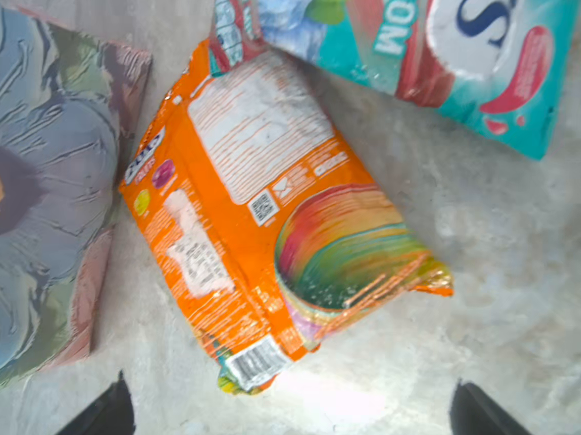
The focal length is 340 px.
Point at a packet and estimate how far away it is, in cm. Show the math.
Pixel: (284, 246)
Opposite edges: (193, 53), (335, 331)
Apparent span = √((335 − 193)² + (331 − 53)²) = 312 px
True span ≈ 15.0 cm
Depth = focal length × true span / apparent span = 340 × 15.0 / 312 = 16.3 cm
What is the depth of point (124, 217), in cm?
23.2
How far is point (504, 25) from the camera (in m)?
0.117
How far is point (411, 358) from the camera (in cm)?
16.1
